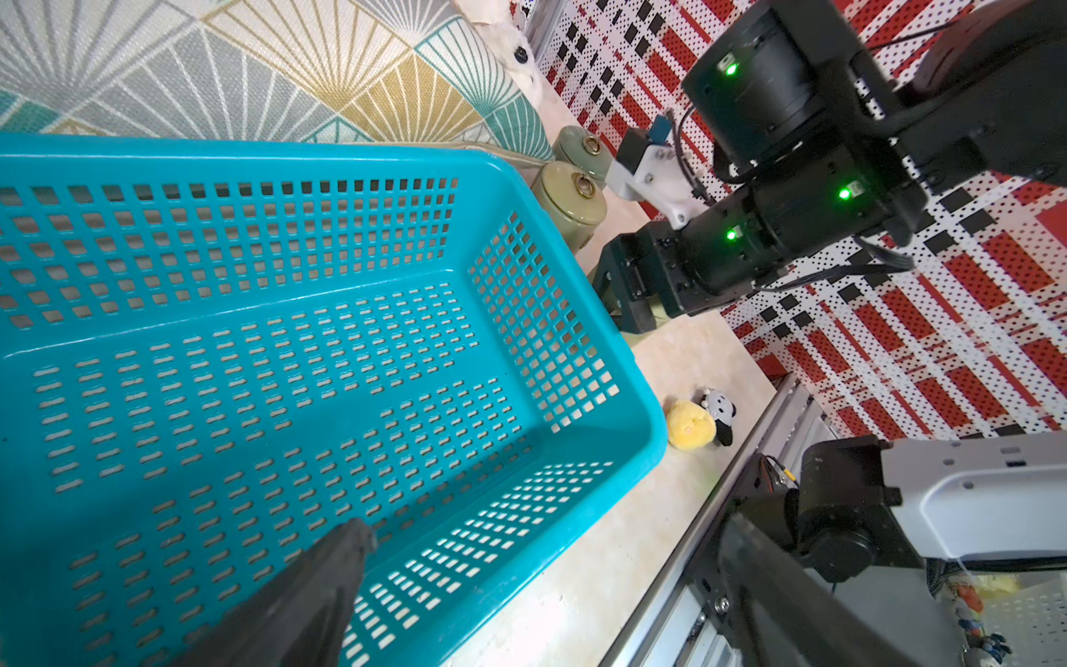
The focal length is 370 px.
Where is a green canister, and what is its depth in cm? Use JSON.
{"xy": [568, 195], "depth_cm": 37.1}
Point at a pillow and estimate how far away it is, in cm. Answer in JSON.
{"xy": [253, 70], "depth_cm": 21.4}
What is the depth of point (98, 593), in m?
0.18
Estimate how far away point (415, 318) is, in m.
0.33
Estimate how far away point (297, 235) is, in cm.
25.1
